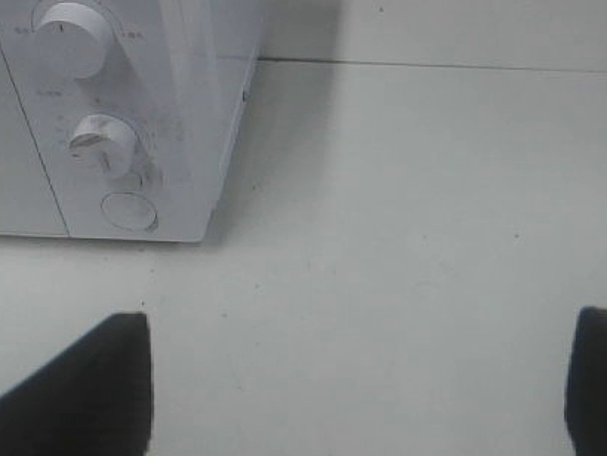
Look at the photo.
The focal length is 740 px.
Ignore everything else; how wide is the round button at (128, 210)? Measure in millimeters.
36 millimeters
